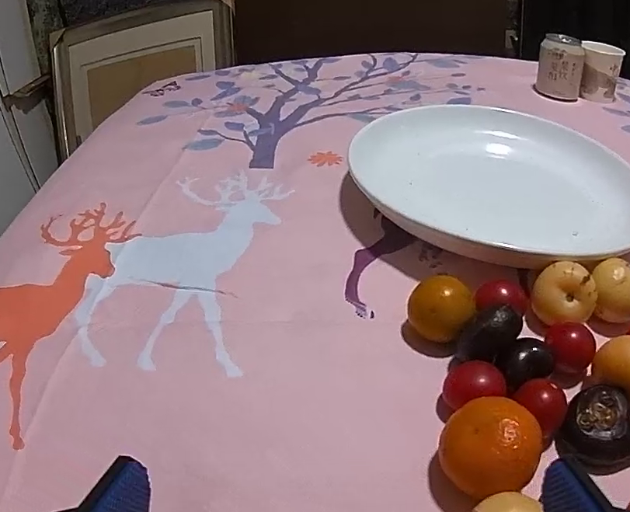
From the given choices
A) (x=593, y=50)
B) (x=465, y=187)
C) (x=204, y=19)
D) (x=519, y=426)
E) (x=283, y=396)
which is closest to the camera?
(x=519, y=426)

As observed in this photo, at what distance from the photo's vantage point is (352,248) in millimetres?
335

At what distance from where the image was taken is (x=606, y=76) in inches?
21.95

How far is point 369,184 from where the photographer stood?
1.094ft

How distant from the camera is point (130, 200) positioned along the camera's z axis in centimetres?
40.6

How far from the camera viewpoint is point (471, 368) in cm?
21.5

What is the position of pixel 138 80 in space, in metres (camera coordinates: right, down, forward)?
(-0.561, -0.575, 1.389)

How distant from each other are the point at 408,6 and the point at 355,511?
142.0cm

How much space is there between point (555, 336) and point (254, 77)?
23.61 inches

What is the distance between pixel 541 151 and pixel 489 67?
34.1 cm

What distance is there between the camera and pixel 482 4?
4.083ft

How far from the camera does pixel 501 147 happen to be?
0.437 meters

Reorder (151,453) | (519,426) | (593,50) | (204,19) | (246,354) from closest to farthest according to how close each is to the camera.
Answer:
(519,426) → (151,453) → (246,354) → (593,50) → (204,19)

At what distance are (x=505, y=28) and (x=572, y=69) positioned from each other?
2.873 feet

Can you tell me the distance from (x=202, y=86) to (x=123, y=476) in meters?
0.677

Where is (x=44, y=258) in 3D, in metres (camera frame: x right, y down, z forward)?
(-0.217, -0.005, 0.341)

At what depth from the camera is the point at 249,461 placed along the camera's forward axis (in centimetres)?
20.7

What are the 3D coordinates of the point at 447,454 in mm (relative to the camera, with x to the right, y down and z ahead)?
(54, 80, 178)

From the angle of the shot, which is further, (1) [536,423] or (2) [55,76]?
(2) [55,76]

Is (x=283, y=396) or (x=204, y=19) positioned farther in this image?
(x=204, y=19)

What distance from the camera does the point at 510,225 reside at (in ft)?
1.096

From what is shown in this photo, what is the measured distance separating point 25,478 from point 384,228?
28.7 centimetres
